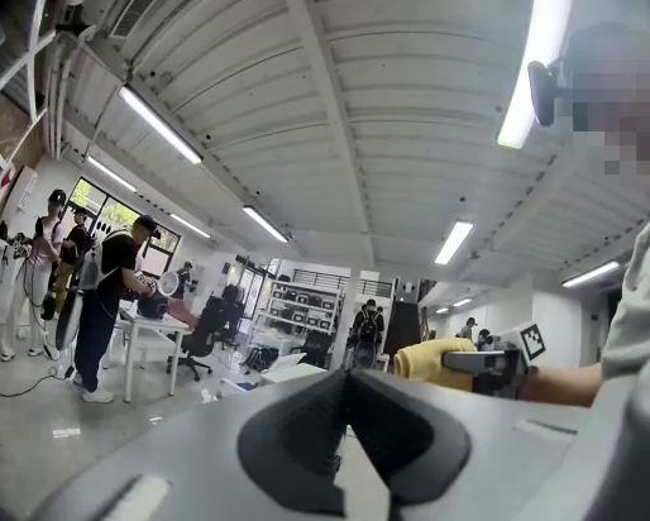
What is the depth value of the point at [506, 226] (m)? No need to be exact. Roughly 1.94 m.
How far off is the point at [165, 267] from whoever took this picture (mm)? Roughly 4732 mm.
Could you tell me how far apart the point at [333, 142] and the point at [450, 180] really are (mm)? Roughly 1324 mm.
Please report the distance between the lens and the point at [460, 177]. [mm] Roughly 1689 mm.
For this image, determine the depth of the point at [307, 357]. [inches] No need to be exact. Roughly 119 in.
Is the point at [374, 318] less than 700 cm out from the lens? Yes.
